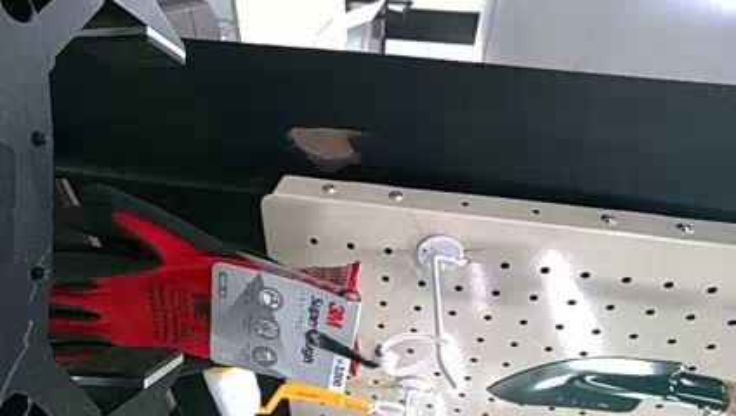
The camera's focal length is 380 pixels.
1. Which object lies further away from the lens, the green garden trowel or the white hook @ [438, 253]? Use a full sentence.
From the camera's viewpoint, the farther of the green garden trowel and the white hook @ [438, 253] is the white hook.
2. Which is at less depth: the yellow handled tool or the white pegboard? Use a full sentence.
Of the yellow handled tool and the white pegboard, the lower depth value goes to the white pegboard.
